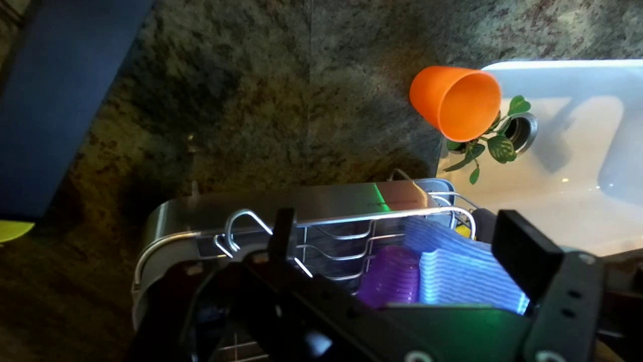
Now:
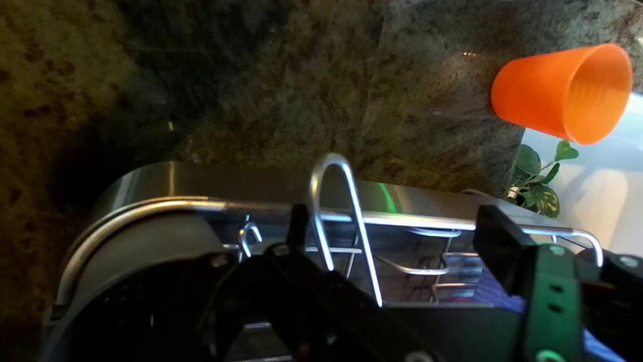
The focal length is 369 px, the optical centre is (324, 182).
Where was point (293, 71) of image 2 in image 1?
[249, 114]
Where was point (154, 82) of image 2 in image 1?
[163, 140]
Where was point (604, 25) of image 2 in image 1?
[515, 17]
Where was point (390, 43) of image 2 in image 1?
[318, 80]
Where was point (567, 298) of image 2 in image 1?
on the gripper
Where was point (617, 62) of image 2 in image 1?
[485, 79]
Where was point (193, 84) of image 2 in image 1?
[186, 137]
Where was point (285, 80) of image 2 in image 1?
[245, 121]
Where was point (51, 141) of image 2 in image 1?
[114, 184]
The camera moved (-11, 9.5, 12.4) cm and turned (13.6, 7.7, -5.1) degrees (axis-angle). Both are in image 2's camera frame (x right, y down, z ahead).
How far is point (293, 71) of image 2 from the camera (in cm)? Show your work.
Same point in image 1: (249, 114)
Lens distortion: small
With the camera's turn undone = (249, 114) rotated by (-13.6, -7.7, 5.1) degrees = (200, 193)
Disparity in y = 193 - 71 = 122 px
Pixels from centre = 193 - 182 = 11 px
Depth = (focal length * move down - pixels from centre * move ahead) / disparity = (369 * 9.5 - 11 * 12.4) / 122 = (3505.5 - 136.4) / 122 = 3369.1 / 122 = 27.6 cm
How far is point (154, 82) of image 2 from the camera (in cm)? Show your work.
Same point in image 1: (163, 140)
Lens distortion: small
With the camera's turn undone = (163, 140) rotated by (-13.6, -7.7, 5.1) degrees = (101, 211)
Disparity in y = 211 - 82 = 129 px
Pixels from centre = 211 - 182 = 29 px
Depth = (focal length * move down - pixels from centre * move ahead) / disparity = (369 * 9.5 - 29 * 12.4) / 129 = (3505.5 - 359.6) / 129 = 3145.9 / 129 = 24.4 cm
